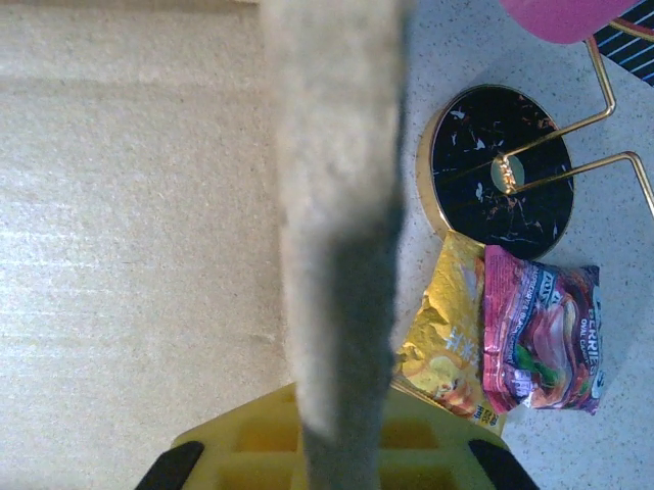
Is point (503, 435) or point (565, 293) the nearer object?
point (565, 293)

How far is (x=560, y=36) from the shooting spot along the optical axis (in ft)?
0.624

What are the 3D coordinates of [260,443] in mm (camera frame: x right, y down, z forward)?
(-12, 35, 71)

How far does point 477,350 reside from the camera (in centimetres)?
30.2

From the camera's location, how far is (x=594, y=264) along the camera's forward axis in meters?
0.388

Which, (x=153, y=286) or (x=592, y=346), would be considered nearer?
(x=153, y=286)

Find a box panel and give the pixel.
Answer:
(133, 204)

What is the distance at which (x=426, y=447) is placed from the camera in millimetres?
68

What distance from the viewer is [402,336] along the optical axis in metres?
0.309

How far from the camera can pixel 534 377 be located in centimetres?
28.6

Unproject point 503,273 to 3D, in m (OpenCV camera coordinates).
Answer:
(0.129, 0.018, 0.295)

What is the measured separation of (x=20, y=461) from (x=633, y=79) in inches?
24.43

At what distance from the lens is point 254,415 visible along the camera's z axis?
2.80 inches

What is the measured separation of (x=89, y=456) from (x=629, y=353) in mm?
469

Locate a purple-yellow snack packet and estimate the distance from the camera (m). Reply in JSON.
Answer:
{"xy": [535, 337], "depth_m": 0.302}

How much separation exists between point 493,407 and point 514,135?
226 mm

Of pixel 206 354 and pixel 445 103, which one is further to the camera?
pixel 445 103

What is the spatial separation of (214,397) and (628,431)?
40.0 centimetres

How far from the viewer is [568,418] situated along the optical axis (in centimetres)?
36.1
